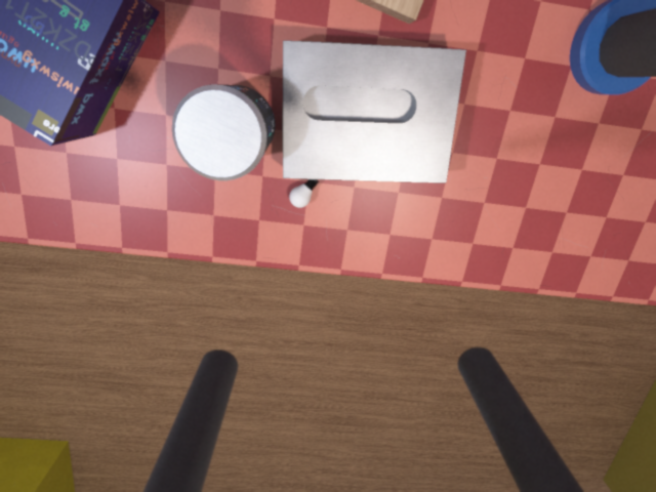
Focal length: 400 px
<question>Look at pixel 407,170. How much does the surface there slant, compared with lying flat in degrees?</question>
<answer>0</answer>
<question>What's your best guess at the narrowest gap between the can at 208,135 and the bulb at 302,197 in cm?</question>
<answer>4.9</answer>
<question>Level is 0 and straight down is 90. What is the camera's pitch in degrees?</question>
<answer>68</answer>
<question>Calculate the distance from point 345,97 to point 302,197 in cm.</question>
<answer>10.9</answer>
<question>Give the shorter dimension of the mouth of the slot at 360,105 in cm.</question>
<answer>3.0</answer>
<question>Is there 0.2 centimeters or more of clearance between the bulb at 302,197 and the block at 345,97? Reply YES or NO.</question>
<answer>YES</answer>
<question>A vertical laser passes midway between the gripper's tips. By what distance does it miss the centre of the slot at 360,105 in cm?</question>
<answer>8.7</answer>
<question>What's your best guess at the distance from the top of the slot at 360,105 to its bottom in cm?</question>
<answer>1.5</answer>
